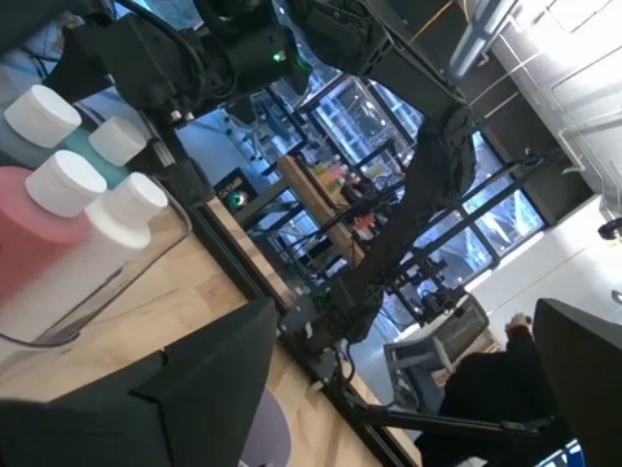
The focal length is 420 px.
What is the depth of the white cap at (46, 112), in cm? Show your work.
True size ≈ 3.0 cm
Edge pixels: (23, 136), (61, 98)
Apparent size = √((61 − 23)² + (136 − 98)²) = 54 px
Depth = focal length × true size / apparent size = 420 × 3.0 / 54 = 23.3 cm
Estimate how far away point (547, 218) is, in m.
4.865
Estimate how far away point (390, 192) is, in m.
2.168
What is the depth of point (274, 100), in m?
4.364
